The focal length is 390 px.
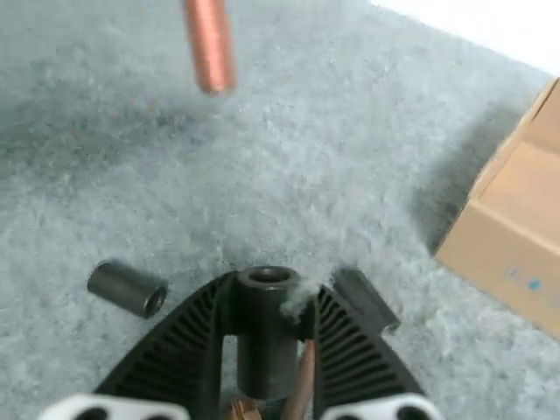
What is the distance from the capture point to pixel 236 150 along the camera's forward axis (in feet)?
0.911

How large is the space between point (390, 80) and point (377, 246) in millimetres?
181

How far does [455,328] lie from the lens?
0.663ft

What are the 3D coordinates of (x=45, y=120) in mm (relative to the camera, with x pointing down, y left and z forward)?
(-65, 177, 285)

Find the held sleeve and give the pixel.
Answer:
(262,346)

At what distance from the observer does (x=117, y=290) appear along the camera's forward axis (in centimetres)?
19.3

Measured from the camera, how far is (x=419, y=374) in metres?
0.186

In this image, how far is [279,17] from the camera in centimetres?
40.5

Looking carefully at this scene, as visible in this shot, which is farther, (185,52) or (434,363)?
(185,52)

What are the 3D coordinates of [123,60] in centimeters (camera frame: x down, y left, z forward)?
(-12.8, 14.3, 34.0)

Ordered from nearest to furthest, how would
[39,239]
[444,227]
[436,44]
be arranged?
1. [39,239]
2. [444,227]
3. [436,44]

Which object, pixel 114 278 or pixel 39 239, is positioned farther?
pixel 39 239

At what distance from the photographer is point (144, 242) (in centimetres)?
22.5

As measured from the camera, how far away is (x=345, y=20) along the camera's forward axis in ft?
1.343

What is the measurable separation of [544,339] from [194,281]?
0.601ft

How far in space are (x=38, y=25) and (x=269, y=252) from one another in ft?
1.087

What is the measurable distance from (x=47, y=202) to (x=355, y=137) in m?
0.209

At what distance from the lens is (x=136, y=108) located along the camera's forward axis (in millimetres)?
299
